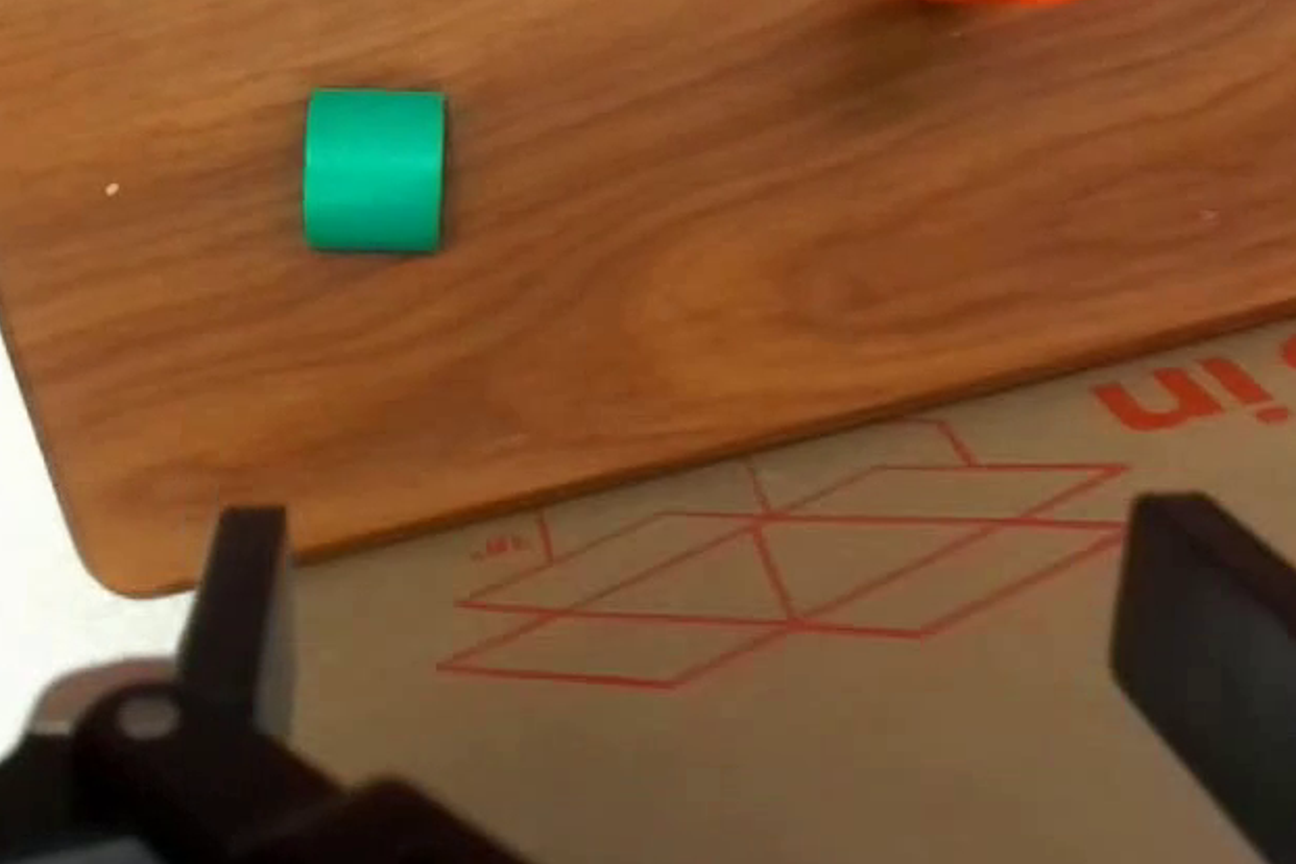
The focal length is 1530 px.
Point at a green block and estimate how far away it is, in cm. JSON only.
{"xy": [374, 130], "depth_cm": 31.9}
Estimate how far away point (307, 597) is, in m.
0.343
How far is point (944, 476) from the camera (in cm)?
33.8
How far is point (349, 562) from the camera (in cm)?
36.2
